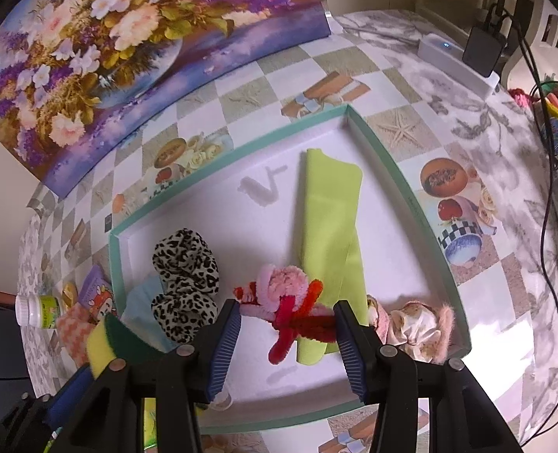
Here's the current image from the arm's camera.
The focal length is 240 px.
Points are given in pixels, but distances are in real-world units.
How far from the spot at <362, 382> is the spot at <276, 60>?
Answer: I'd say 13.8 inches.
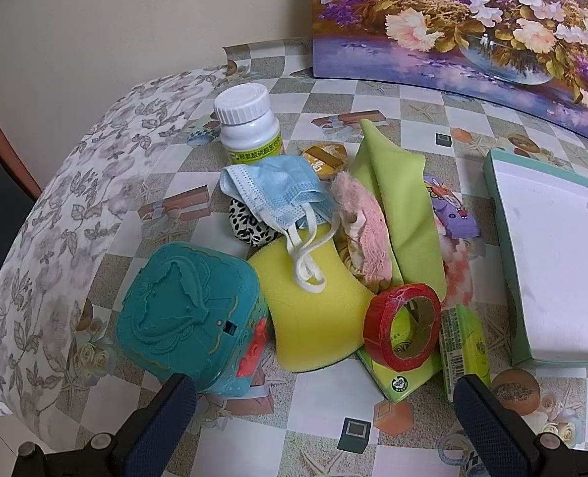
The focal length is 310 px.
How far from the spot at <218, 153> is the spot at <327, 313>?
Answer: I'd say 10.7 inches.
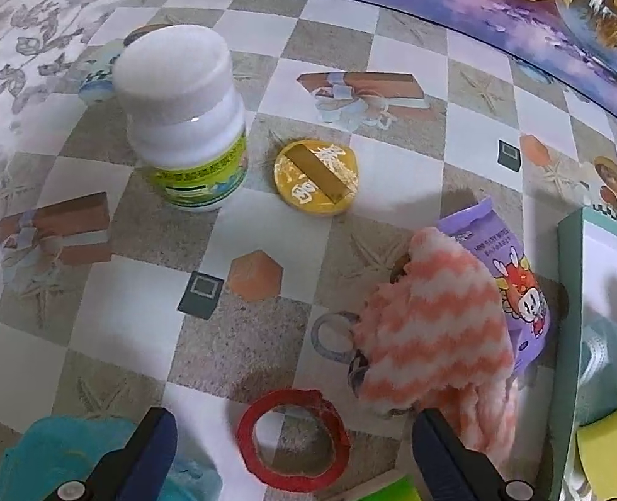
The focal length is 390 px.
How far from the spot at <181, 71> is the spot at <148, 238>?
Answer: I'd say 4.4 inches.
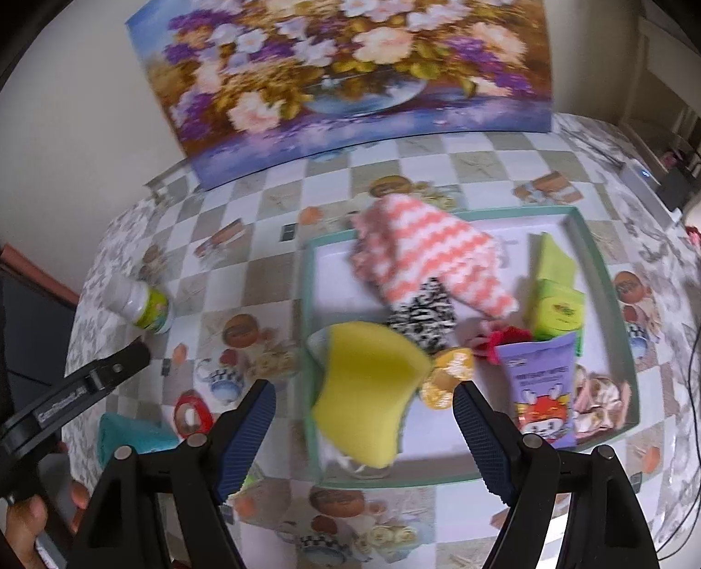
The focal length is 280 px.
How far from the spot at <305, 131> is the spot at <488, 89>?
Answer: I'd say 10.6 inches.
